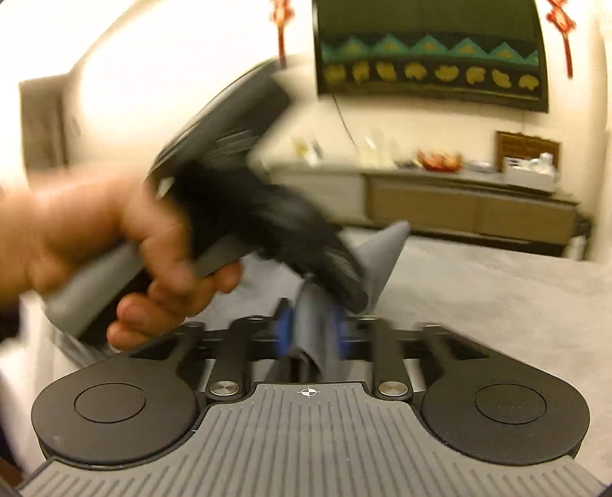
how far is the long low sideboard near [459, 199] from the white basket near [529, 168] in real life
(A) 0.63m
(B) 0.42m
B
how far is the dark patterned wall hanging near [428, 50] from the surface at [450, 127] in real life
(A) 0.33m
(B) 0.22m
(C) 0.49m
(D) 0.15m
C
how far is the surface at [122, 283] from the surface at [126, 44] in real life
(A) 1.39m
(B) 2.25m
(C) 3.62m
C
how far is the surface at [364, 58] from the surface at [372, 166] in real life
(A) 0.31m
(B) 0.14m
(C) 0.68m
C
